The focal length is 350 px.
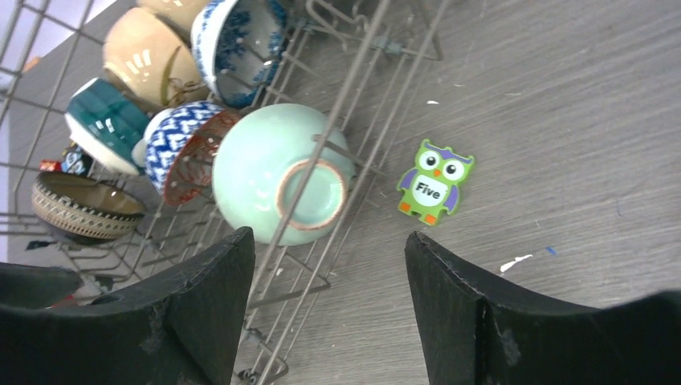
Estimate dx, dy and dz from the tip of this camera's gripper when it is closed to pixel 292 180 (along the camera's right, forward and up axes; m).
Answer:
(-0.026, 0.081, 0.029)

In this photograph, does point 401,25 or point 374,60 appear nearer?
point 374,60

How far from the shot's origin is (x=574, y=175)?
27.4 cm

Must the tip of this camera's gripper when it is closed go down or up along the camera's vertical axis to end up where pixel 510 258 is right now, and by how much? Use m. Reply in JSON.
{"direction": "down", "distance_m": 0.033}

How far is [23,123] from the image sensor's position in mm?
679

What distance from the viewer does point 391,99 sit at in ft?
1.149

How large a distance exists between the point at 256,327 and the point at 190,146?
0.689ft

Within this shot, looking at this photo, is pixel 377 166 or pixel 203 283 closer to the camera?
pixel 203 283

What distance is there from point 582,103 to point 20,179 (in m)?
0.867

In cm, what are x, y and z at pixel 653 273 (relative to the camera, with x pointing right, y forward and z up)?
(22.6, 24.6, -5.4)

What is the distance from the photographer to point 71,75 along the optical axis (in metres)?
0.624

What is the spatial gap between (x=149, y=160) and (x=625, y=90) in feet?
1.305

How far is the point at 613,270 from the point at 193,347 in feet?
0.970

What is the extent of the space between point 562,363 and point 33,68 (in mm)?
953

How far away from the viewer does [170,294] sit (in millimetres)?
78

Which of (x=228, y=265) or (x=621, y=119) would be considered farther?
(x=621, y=119)

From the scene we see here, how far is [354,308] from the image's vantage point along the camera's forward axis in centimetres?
33.9

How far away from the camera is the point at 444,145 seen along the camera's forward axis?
321 millimetres

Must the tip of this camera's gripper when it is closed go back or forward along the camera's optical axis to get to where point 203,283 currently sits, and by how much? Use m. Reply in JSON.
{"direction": "back", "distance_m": 0.057}

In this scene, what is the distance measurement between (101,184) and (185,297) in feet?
1.488

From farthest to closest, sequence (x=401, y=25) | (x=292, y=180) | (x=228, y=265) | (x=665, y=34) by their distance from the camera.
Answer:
(x=401, y=25)
(x=665, y=34)
(x=292, y=180)
(x=228, y=265)

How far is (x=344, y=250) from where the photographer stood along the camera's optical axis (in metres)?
0.352

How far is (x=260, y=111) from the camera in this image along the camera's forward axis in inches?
10.40

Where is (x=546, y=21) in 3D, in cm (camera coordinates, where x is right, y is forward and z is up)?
(18.2, 29.7, 15.2)

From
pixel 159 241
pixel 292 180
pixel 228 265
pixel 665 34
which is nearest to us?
pixel 228 265

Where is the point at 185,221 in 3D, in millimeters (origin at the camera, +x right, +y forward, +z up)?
(-197, 453, -33)

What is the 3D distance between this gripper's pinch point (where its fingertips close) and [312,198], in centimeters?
9.7
